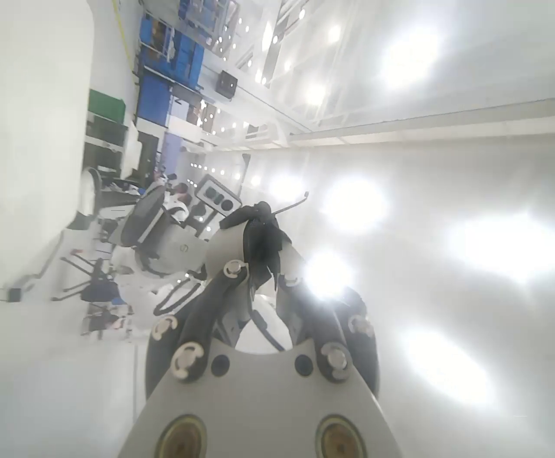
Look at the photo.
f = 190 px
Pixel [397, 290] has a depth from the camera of 6.7 feet.
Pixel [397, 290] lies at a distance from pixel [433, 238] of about 2.1 feet.
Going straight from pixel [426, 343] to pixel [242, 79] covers 16.4 feet.
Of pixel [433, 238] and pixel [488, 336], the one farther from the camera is pixel [433, 238].
